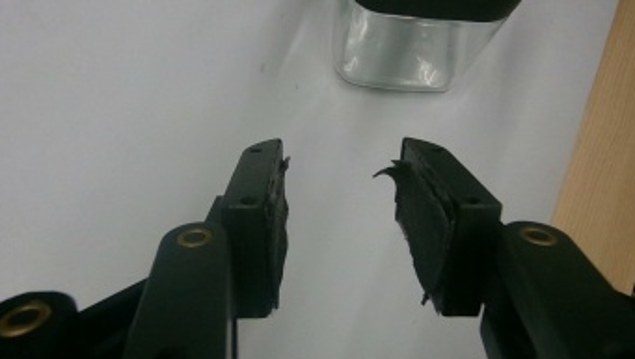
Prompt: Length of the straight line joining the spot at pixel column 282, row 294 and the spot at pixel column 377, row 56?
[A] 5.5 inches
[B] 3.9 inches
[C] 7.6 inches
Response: A

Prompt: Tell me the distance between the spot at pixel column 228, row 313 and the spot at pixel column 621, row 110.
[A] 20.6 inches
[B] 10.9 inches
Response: B

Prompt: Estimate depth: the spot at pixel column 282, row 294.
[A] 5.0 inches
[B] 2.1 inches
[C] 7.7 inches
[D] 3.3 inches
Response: C

